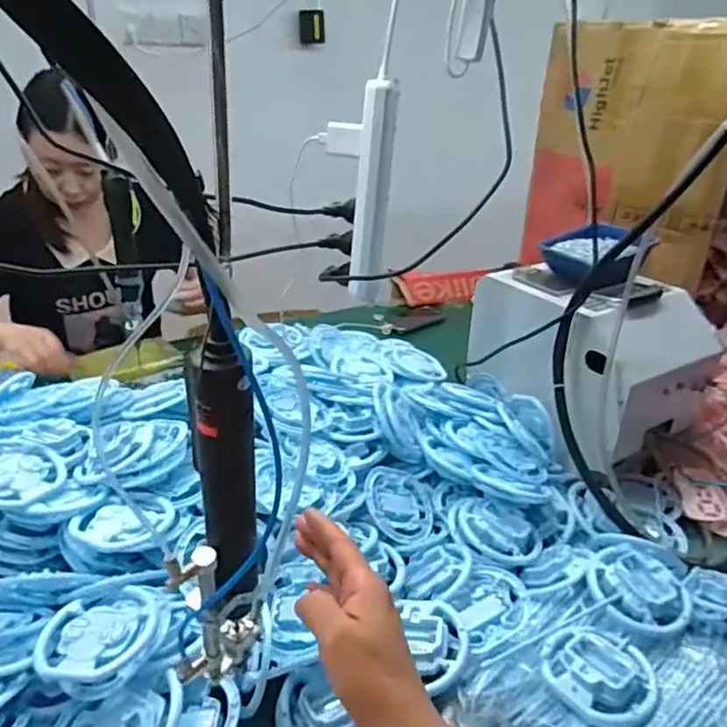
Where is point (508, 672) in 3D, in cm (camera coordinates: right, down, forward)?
(14.5, 30.8, 59.3)

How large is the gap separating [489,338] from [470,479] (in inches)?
10.07

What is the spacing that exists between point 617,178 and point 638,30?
0.27 m

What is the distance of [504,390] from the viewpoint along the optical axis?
92.7cm

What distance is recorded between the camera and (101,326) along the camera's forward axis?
4.191 feet

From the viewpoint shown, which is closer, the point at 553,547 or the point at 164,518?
the point at 164,518

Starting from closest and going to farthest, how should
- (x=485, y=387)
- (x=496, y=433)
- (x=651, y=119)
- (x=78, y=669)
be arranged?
1. (x=78, y=669)
2. (x=496, y=433)
3. (x=485, y=387)
4. (x=651, y=119)

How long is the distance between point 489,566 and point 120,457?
443 millimetres

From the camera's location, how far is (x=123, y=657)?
1.698 ft

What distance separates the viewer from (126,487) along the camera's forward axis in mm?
674

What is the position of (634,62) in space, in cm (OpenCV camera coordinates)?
(51.6, -57.2, 113.1)

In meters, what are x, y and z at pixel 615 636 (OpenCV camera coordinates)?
(0.260, 0.282, 0.615)

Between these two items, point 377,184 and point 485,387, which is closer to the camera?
point 377,184

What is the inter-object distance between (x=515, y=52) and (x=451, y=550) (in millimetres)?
1119

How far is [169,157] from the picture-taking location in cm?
25.4

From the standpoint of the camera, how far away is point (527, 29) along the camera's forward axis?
1293 millimetres

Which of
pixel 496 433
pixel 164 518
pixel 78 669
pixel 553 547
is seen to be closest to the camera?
pixel 78 669

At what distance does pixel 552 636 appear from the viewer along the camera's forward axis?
2.009 ft

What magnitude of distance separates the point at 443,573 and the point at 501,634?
0.09m

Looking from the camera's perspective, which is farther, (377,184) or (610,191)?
(610,191)

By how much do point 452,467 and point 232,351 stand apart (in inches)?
20.45

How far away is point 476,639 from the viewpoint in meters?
0.60

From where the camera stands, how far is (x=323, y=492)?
696 mm
